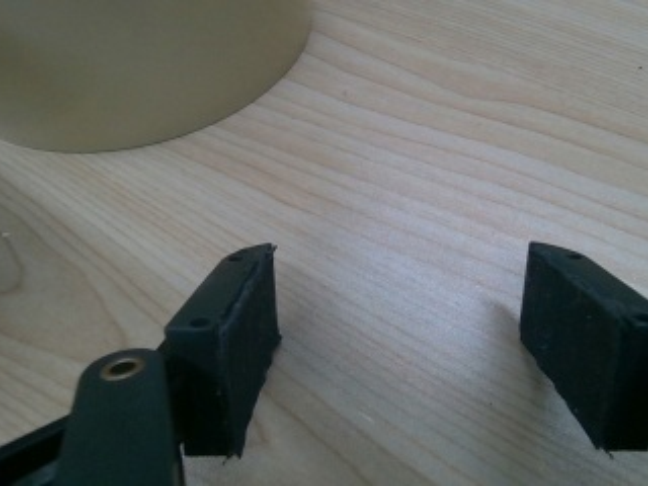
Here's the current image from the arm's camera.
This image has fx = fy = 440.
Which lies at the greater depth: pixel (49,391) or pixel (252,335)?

Pixel (49,391).

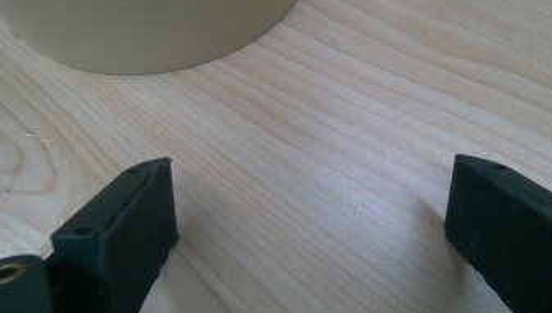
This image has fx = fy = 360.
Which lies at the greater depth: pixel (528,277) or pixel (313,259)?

Pixel (313,259).

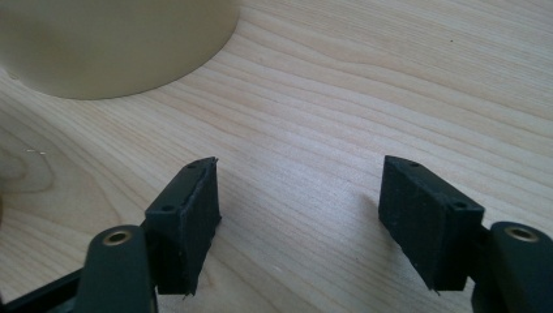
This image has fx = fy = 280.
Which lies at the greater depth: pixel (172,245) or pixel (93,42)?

Pixel (93,42).

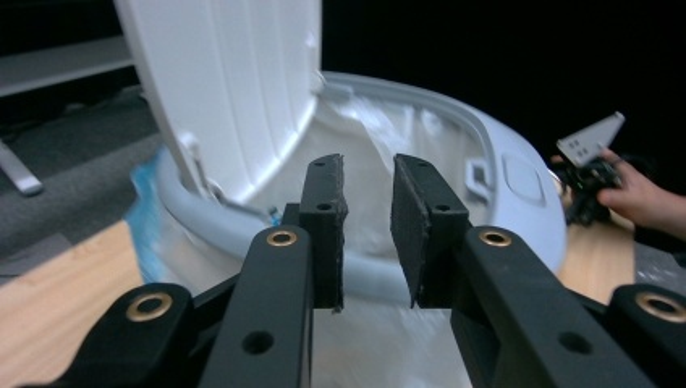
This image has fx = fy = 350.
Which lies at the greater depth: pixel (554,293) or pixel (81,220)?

Pixel (81,220).

